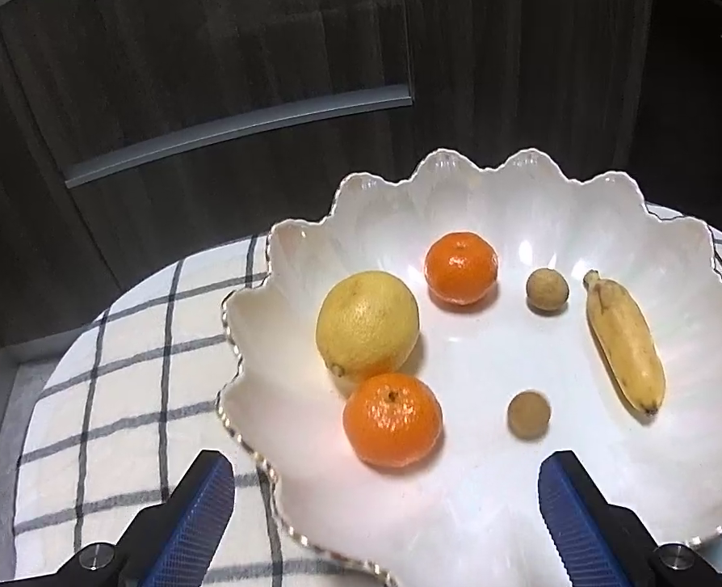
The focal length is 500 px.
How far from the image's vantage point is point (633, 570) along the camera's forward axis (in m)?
0.06

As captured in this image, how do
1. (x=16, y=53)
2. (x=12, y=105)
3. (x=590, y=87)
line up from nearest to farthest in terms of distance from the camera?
(x=16, y=53), (x=12, y=105), (x=590, y=87)

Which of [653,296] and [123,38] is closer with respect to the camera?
[653,296]

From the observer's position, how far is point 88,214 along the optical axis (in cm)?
77.5

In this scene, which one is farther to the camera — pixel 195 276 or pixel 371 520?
pixel 195 276

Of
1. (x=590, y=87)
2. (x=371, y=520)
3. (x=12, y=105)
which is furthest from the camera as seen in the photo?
(x=590, y=87)

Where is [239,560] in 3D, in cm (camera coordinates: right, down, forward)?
(-6.3, 13.4, 22.0)

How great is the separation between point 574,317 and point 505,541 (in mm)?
151

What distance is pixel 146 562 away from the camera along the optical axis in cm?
6.9

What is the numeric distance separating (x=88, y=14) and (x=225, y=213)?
1.368ft

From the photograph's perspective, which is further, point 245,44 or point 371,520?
point 245,44

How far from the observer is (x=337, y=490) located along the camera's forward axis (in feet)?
0.72

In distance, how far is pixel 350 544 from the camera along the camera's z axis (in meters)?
0.17

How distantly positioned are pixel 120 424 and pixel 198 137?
55.6 cm

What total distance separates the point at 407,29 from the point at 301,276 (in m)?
0.54

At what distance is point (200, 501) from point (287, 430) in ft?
0.47

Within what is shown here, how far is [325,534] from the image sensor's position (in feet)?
0.56

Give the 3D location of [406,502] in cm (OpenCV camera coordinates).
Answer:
(2.2, 10.1, 22.6)

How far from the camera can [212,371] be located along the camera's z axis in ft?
1.02

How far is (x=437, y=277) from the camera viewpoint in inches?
11.70

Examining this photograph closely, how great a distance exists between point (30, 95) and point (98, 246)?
312 millimetres

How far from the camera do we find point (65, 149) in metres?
0.69

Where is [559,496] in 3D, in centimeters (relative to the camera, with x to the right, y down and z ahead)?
(4.2, 4.3, 9.4)
